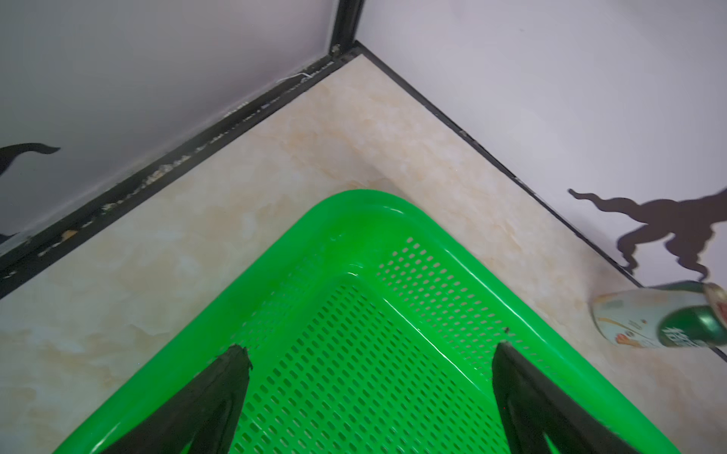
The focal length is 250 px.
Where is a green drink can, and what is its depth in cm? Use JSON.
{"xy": [652, 319], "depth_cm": 29.6}
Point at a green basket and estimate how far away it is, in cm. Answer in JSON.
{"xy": [369, 316], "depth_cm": 24.9}
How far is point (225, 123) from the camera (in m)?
0.330
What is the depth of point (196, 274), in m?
0.212
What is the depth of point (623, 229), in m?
0.427
